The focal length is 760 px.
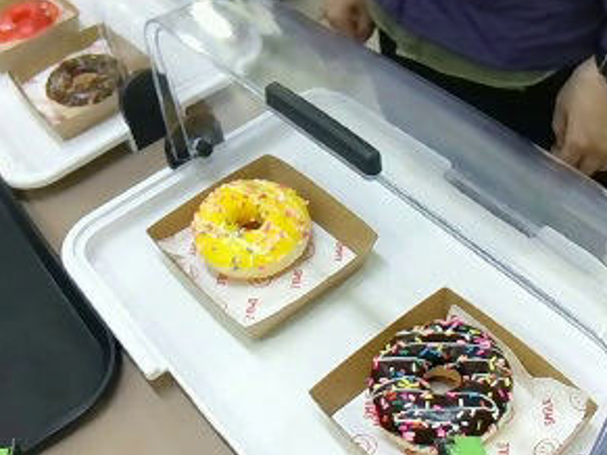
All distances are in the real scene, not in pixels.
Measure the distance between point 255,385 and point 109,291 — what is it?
0.141 metres

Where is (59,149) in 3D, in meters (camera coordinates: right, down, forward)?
(-0.237, -0.076, 0.712)

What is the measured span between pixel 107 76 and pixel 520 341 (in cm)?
49.8

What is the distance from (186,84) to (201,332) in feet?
0.658

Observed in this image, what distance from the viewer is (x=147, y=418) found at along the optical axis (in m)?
0.510

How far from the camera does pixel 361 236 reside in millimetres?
557

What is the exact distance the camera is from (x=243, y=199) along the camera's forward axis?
0.558m

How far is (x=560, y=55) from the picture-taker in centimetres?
60.0

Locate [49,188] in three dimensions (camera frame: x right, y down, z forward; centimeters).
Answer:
(-23.9, -3.6, 68.7)

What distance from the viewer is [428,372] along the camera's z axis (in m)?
0.462

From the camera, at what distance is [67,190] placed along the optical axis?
2.238ft

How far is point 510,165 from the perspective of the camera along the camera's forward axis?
39.5cm

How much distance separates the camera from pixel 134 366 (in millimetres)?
535

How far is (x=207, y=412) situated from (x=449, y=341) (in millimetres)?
164

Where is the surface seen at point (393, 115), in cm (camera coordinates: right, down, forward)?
(5.2, -6.5, 43.7)

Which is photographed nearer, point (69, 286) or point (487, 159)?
point (487, 159)

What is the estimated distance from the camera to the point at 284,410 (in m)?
0.491

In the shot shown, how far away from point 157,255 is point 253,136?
14.3 centimetres

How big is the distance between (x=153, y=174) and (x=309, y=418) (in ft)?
0.855

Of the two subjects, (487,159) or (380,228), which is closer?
(487,159)
